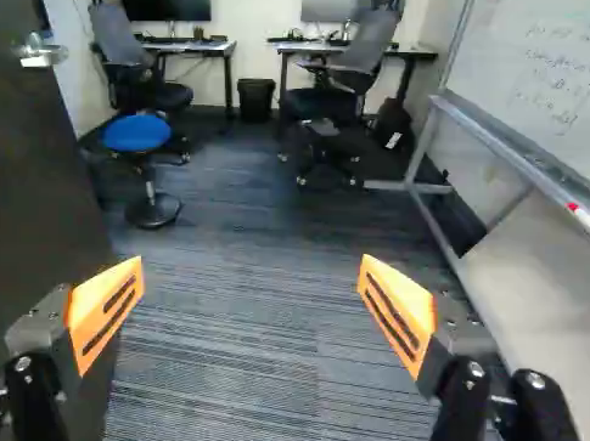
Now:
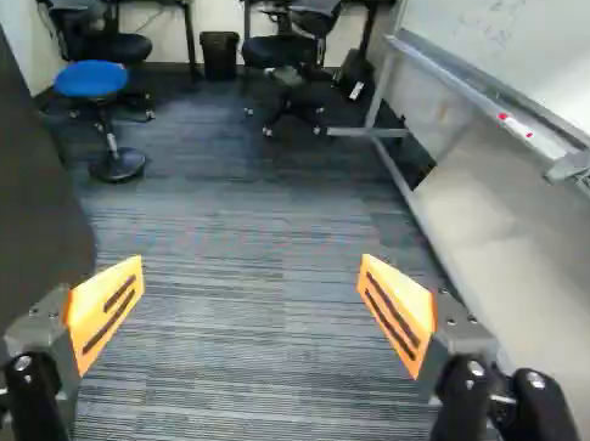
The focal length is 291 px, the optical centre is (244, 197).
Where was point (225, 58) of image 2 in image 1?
[261, 103]
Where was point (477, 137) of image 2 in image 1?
[536, 210]
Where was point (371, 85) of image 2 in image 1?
[410, 136]
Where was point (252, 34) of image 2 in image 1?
[289, 85]
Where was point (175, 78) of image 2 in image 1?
[212, 120]
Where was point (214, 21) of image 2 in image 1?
[252, 65]
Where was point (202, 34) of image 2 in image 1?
[240, 81]
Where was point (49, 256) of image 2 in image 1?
hidden
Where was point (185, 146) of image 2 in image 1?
[218, 192]
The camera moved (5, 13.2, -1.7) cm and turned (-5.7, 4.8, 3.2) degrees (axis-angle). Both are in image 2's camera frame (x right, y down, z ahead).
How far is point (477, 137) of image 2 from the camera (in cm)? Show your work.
Same point in image 1: (536, 210)
Lens distortion: too large to triangulate
Estimated depth ≈ 120.0 cm
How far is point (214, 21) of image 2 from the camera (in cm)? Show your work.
Same point in image 1: (252, 65)
Lens distortion: small
With the camera's turn undone = (252, 65) rotated by (5.7, -4.8, -3.2) degrees = (219, 28)
Disparity in y = 28 - 21 = 7 px, too small to triangulate
Estimated depth ≈ 281.4 cm
